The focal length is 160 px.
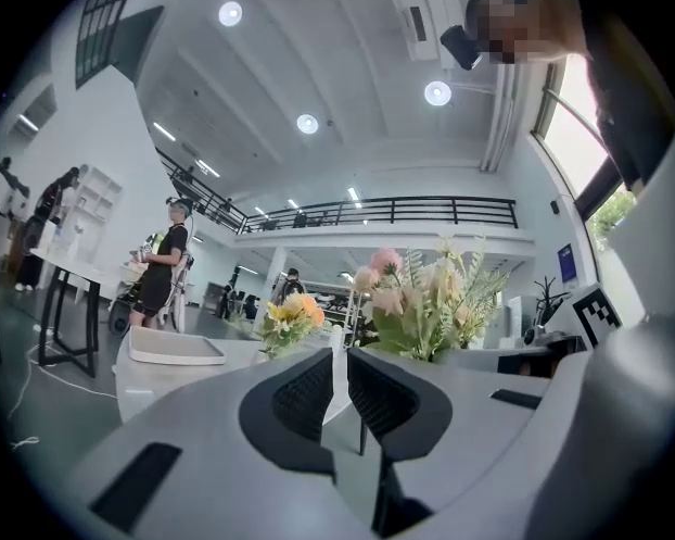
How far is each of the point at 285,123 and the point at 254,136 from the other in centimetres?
125.3

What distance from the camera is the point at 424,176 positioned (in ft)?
11.152

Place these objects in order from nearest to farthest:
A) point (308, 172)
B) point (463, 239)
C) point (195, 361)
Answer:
1. point (195, 361)
2. point (463, 239)
3. point (308, 172)

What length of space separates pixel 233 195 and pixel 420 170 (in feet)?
25.493

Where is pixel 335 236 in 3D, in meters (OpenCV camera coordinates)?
(-0.034, -0.701, 3.360)

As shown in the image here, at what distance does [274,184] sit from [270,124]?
235.4 cm

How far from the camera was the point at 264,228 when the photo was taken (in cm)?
478.1

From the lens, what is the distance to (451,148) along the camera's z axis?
305.7cm

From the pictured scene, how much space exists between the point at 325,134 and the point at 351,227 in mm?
3499

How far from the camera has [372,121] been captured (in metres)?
3.462

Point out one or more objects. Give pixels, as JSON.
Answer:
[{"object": "yellow flowers", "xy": [290, 314]}]

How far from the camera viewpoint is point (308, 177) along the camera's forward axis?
5.546m

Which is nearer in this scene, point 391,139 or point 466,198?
point 466,198

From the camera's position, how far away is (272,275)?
3.640m

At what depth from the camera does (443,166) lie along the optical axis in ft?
10.211

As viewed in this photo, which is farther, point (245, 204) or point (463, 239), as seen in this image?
point (245, 204)

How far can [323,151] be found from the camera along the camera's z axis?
15.545 feet

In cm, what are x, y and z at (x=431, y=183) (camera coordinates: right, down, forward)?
(218.9, -202.9, 325.8)
